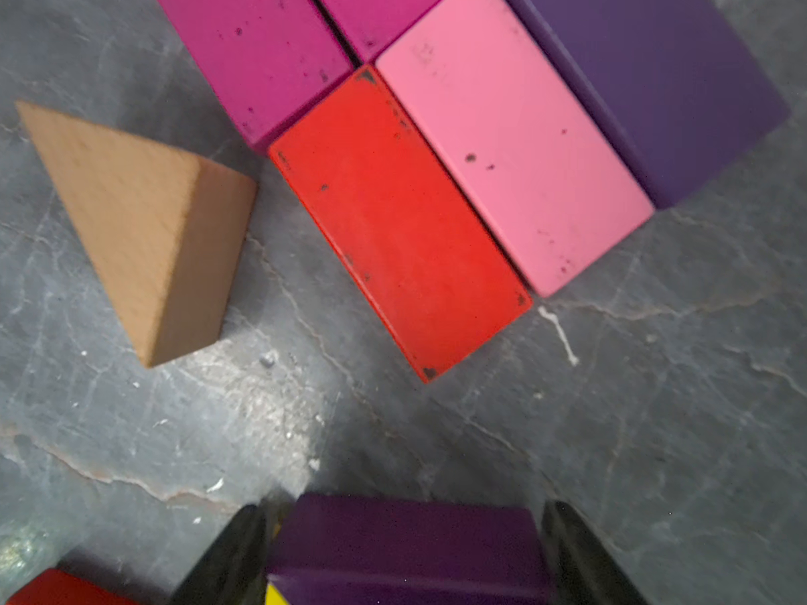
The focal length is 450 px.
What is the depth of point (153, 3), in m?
0.115
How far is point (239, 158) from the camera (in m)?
0.115
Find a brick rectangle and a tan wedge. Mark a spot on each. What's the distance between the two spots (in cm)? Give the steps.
Brick rectangle: at (511, 135), depth ~ 9.4 cm
Tan wedge: at (143, 224), depth ~ 8.7 cm
Gap across the image ~ 7.5 cm
Depth gap = 9.4 - 8.7 = 0.7 cm
Distance = sqrt(gap across the image**2 + depth gap**2) = sqrt(7.5**2 + 0.7**2) = 7.5 cm
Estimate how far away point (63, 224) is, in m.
0.120
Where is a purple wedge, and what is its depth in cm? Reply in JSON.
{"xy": [401, 559], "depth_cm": 9.1}
